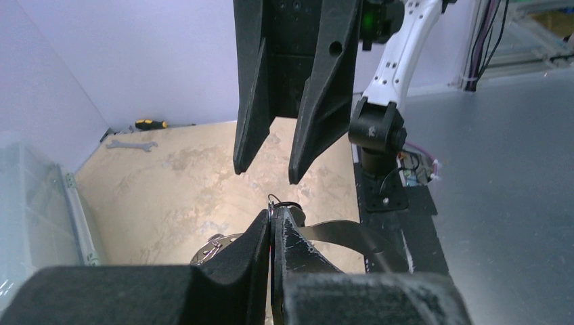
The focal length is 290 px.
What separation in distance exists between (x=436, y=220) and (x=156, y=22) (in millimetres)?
732

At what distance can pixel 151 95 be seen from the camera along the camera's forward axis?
827mm

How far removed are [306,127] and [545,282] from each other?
1.354ft

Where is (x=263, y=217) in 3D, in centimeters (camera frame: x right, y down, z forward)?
(-1.2, 2.3, 13.0)

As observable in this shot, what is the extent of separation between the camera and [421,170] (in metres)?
0.536

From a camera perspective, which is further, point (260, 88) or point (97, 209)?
point (97, 209)

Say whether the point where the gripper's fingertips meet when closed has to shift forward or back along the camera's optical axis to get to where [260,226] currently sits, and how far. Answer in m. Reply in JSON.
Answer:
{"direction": "back", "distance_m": 0.033}

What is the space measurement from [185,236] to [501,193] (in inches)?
21.58

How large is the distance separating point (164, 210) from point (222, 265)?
57.0 centimetres

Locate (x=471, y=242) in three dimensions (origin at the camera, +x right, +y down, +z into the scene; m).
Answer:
(0.264, 0.113, 0.422)

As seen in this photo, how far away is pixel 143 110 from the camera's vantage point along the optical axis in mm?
868

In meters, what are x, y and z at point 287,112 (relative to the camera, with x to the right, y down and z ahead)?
(-0.003, -0.040, 0.220)

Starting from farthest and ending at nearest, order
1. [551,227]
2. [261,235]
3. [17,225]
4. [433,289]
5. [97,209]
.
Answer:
[97,209] → [551,227] → [17,225] → [261,235] → [433,289]

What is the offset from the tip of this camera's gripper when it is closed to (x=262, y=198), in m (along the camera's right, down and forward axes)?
(-0.048, 0.041, 0.420)

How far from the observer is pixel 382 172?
51.1cm

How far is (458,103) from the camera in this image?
2.197 feet

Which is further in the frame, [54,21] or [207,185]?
[54,21]

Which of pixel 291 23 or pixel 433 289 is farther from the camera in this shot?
pixel 291 23

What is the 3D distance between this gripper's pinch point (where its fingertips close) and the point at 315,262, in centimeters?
6.7

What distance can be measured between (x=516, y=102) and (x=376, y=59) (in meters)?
0.322

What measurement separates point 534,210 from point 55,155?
3.348 ft

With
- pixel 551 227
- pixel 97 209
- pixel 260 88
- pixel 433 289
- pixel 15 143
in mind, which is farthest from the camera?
pixel 97 209

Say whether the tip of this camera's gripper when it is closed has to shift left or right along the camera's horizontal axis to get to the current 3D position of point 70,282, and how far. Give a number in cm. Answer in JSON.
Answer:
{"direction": "left", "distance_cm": 1.7}

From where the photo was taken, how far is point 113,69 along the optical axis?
781 mm

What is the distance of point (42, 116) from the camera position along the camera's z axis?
0.709 m

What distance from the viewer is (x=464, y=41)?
2.135 feet

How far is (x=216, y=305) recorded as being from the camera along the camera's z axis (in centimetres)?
4.5
